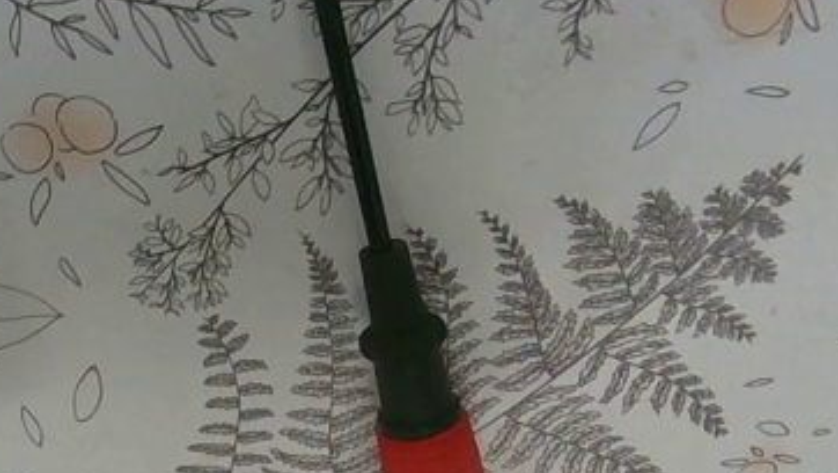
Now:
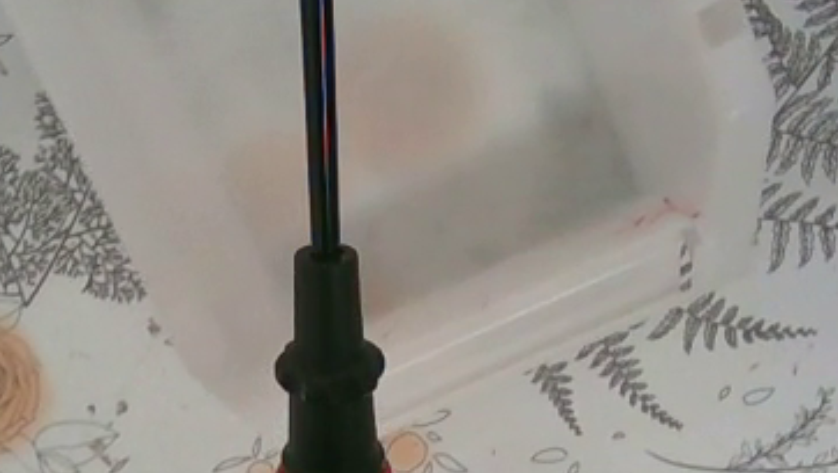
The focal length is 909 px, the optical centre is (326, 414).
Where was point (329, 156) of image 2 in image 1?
moved
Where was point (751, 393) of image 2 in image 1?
out of view
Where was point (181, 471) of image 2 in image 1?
out of view
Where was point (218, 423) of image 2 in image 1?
out of view
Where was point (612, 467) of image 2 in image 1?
out of view
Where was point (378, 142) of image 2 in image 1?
out of view
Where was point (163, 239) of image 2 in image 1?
out of view
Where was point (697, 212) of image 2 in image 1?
out of view
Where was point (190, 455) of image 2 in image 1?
out of view
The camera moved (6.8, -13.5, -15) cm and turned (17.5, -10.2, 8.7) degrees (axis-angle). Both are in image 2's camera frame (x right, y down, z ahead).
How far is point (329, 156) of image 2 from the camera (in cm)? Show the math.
Same point in image 1: it moved, so can't triangulate
Estimated depth: about 11.2 cm
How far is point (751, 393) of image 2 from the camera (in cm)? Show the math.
Same point in image 1: out of view, so can't triangulate
Estimated depth: about 25.2 cm
